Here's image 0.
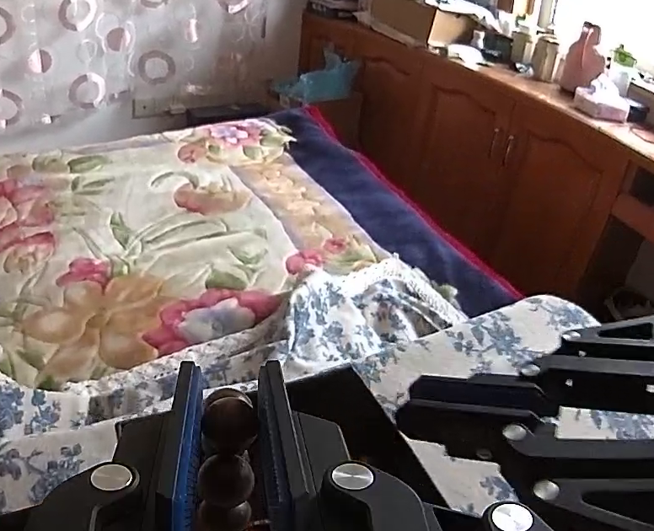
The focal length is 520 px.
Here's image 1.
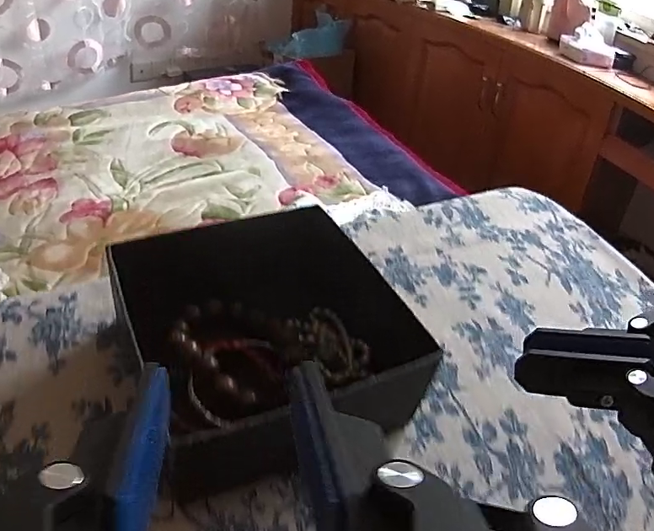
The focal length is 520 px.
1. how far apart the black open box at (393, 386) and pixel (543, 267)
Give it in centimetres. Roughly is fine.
23 centimetres.
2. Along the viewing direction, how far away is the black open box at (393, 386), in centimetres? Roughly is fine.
22 centimetres.
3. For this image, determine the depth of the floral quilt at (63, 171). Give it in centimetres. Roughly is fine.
95 centimetres.
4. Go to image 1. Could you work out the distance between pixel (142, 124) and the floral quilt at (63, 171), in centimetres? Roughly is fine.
26 centimetres.
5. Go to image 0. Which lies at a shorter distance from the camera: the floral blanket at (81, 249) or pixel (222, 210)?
The floral blanket at (81, 249).
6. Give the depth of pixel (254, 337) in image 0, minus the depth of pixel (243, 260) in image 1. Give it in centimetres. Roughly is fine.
44 centimetres.
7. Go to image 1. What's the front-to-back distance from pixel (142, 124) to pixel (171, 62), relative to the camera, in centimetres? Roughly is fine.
81 centimetres.
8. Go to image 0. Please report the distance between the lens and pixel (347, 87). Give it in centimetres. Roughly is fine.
186 centimetres.
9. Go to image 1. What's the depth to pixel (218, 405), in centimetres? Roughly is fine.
24 centimetres.
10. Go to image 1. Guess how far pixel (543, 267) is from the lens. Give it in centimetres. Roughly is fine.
39 centimetres.
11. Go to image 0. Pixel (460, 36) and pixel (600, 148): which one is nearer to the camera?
Pixel (600, 148).
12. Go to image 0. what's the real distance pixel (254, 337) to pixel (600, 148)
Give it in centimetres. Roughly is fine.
103 centimetres.
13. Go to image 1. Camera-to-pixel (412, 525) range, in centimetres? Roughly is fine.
7 centimetres.
